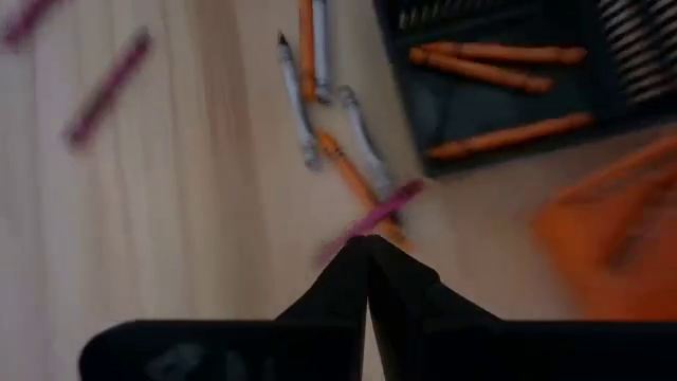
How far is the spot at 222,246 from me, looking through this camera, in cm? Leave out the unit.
21.0

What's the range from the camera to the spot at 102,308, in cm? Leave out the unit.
21.0

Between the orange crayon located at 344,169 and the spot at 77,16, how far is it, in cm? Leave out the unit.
21.7

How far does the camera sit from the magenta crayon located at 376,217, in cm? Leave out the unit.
20.4

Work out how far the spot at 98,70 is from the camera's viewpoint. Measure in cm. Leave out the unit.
23.0

